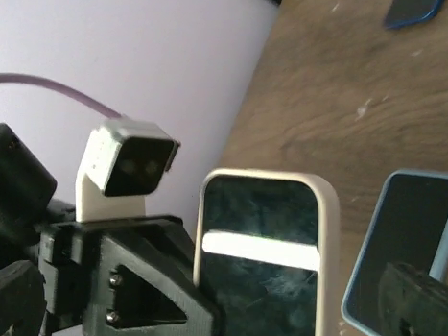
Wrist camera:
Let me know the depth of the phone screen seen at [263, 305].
167 mm
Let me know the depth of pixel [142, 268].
199 mm
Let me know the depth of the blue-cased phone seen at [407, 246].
334 mm
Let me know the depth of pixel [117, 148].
205 mm
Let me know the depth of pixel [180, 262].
215 mm
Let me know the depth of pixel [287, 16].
765 mm
